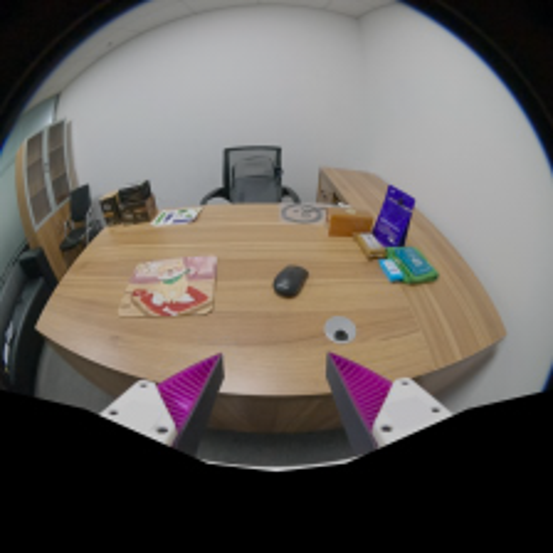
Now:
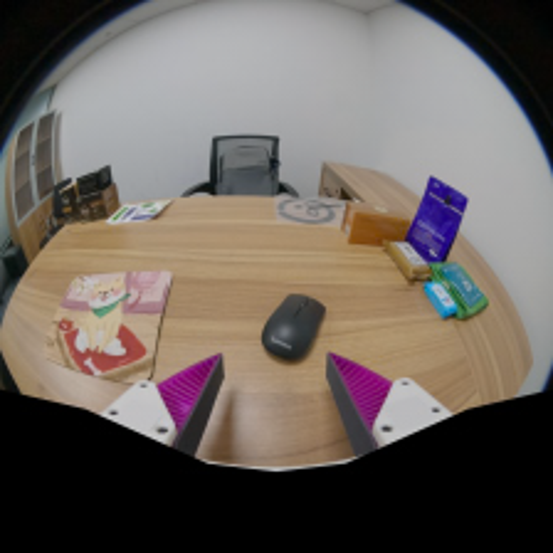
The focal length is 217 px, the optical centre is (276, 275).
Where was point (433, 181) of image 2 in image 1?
[390, 188]
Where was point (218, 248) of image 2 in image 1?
[243, 241]
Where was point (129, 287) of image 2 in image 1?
[188, 266]
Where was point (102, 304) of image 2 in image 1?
[169, 277]
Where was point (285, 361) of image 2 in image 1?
[285, 297]
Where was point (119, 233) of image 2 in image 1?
[167, 232]
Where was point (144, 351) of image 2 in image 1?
[207, 297]
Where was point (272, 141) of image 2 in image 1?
[276, 151]
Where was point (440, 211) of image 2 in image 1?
[396, 210]
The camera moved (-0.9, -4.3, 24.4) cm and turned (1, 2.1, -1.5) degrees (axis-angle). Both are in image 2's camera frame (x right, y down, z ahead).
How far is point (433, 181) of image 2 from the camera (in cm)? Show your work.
In image 1: (390, 188)
Lens distortion: too large to triangulate
Estimated depth ~ 37.0 cm
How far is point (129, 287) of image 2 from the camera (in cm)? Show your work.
In image 1: (188, 266)
Lens distortion: too large to triangulate
Estimated depth ~ 30.7 cm
